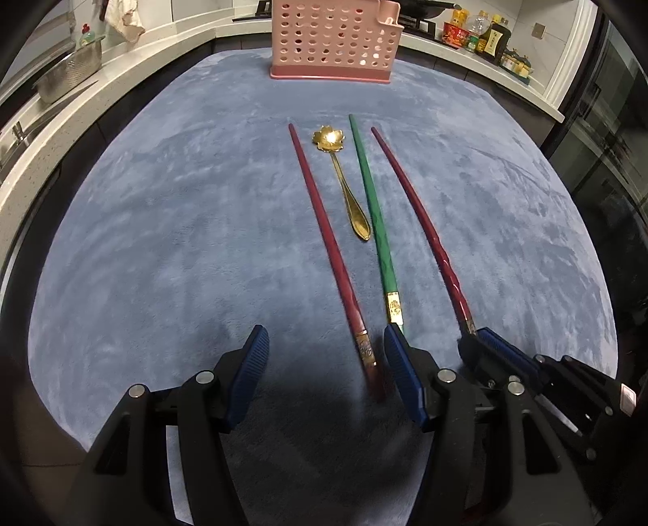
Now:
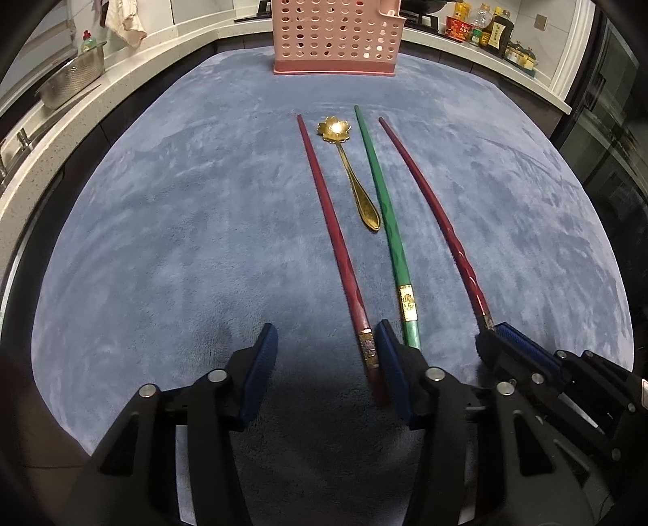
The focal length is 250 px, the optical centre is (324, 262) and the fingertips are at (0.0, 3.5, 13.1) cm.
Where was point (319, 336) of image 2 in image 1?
[312, 338]
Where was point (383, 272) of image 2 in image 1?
[372, 279]
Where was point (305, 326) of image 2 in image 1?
[299, 328]
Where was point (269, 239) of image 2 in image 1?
[267, 245]
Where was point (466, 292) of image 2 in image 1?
[449, 298]
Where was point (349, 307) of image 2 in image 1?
[345, 311]
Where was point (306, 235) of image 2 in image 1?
[301, 242]
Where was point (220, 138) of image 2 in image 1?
[218, 144]
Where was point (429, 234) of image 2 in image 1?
[416, 243]
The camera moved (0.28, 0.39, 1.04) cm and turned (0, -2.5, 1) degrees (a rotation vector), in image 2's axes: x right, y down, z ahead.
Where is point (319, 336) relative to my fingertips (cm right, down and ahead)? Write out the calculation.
Match in image 1: (312, 338)
Lens distortion: small
With the camera's turn undone = (312, 338) rotated by (0, 2.5, -1) degrees = (324, 338)
Shift in x = 324 - 319 = 5 px, too small to triangulate
Depth by eye ≈ 12.1 cm
Right of the camera = (x - centre x) × depth / focal length = (319 - 324) × 12.1 / 250 = -0.2 cm
Down from the camera = (y - centre y) × depth / focal length = (336 - 262) × 12.1 / 250 = 3.6 cm
Offset = (right, down, depth) - fingertips = (-0.2, 3.6, 12.1) - (0.0, 3.5, 13.1) = (-0.2, 0.1, -1.0) cm
Is that point where the fingertips would close? yes
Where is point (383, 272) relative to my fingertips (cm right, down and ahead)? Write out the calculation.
Match in image 1: (372, 279)
Lens distortion: small
With the camera's turn undone = (372, 279) rotated by (0, 2.5, -1) degrees = (384, 278)
Shift in y = 278 - 272 = 6 px, too small to triangulate
Depth by eye ≈ 13.8 cm
Right of the camera = (x - centre x) × depth / focal length = (383 - 324) × 13.8 / 250 = 3.3 cm
Down from the camera = (y - centre y) × depth / focal length = (272 - 262) × 13.8 / 250 = 0.6 cm
Offset = (right, down, depth) - fingertips = (3.3, 0.6, 13.8) - (0.0, 3.5, 13.1) = (3.3, -2.9, 0.7) cm
Is that point where the fingertips would close? no
